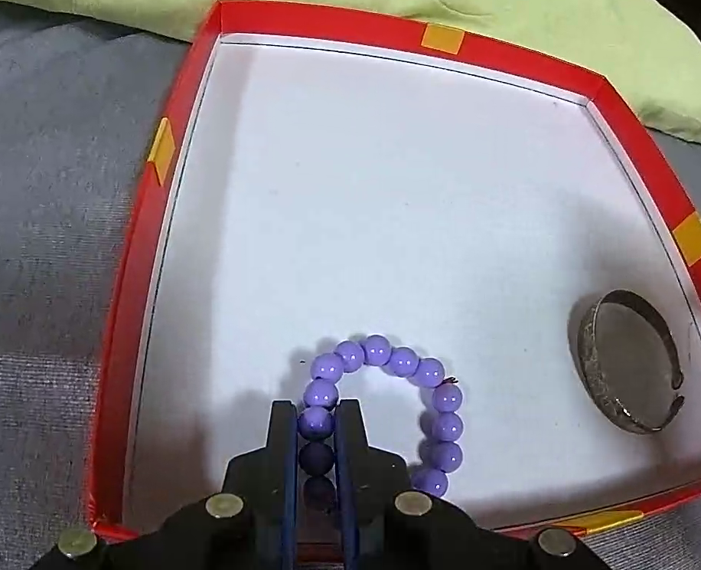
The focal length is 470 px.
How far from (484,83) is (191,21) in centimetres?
18.3

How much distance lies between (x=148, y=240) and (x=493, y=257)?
0.129m

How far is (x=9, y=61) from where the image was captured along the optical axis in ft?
0.649

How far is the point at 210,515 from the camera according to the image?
0.070 m

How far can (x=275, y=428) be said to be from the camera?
10.4cm

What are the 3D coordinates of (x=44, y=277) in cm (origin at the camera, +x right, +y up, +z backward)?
(-10.5, 0.3, -13.7)

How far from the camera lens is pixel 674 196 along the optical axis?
0.717 feet

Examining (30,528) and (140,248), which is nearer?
(30,528)

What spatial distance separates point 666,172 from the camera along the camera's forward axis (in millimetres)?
224

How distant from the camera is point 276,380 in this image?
5.29 inches

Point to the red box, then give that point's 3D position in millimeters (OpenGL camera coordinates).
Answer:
[148,256], at (-64, 9, -140)

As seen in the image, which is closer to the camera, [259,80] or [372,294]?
[372,294]

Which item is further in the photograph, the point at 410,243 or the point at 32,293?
the point at 410,243

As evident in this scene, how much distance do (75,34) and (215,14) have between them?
9.4 cm

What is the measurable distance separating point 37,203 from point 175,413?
0.348 ft

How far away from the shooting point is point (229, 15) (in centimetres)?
22.8

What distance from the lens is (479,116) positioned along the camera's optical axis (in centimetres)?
24.8

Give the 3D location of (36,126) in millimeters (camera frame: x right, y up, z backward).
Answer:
(-146, 76, -176)
